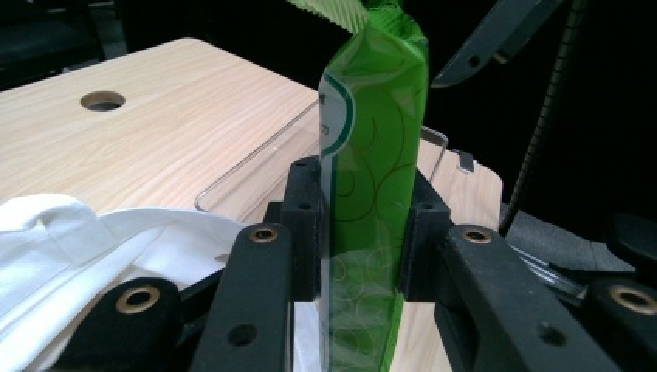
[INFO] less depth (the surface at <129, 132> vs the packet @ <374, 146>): the packet @ <374, 146>
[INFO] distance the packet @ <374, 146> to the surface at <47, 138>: 16.8 in
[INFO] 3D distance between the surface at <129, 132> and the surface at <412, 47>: 16.5 in
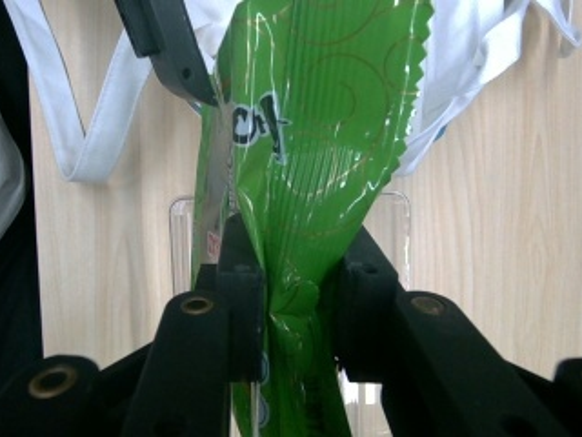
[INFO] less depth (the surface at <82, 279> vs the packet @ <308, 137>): the packet @ <308, 137>
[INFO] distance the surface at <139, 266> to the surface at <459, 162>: 11.3 in
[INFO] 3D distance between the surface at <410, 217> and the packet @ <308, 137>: 11.6 in
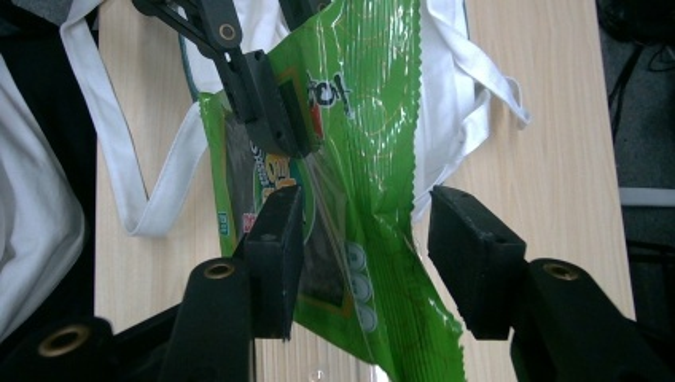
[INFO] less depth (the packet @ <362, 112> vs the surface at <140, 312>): the packet @ <362, 112>
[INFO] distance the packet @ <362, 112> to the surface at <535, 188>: 15.7 in
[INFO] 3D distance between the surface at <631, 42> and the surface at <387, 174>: 72.8 in
